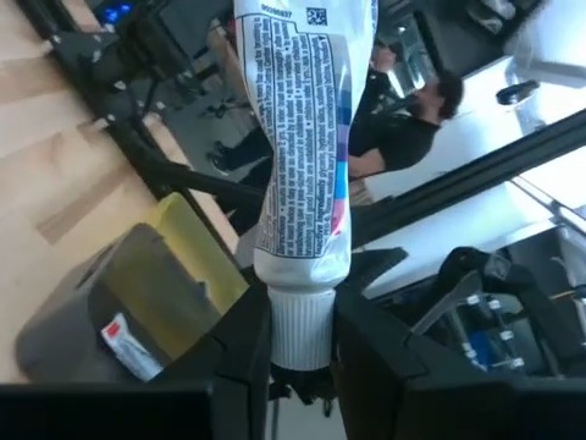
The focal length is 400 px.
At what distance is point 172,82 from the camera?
51.9 centimetres

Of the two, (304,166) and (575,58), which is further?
(575,58)

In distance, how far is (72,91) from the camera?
483mm

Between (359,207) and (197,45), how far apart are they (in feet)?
1.00

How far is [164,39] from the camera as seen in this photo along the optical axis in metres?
0.46

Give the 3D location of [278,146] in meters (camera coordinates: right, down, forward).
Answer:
(-0.003, -0.016, 0.086)

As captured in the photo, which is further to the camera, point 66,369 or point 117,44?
point 117,44

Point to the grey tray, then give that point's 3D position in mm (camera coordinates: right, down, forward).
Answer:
(72,341), at (-152, 84, 259)

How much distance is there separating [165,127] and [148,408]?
71.1 cm

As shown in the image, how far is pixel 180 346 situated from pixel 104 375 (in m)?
0.10

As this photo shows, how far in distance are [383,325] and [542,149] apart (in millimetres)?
536

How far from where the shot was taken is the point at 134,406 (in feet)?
0.11

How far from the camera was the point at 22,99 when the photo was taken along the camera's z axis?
39.4cm

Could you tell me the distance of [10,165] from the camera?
342 mm

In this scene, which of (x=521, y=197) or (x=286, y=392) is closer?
(x=286, y=392)

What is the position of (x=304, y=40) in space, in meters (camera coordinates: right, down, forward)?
(0.002, -0.039, 0.087)

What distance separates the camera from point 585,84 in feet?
10.65

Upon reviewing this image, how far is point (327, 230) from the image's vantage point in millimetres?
89
